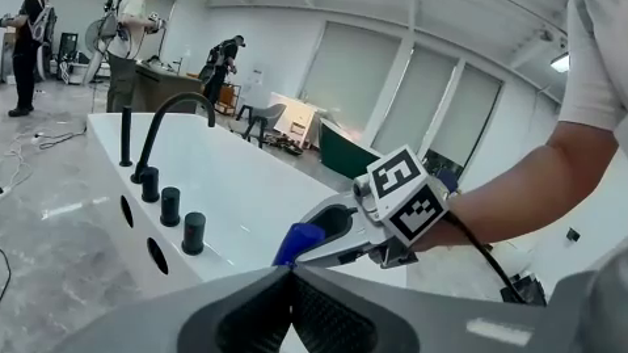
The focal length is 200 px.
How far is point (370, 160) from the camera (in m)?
2.883
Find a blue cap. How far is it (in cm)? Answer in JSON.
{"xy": [296, 243], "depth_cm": 25.0}
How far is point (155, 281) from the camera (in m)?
0.518
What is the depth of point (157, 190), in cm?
46.4
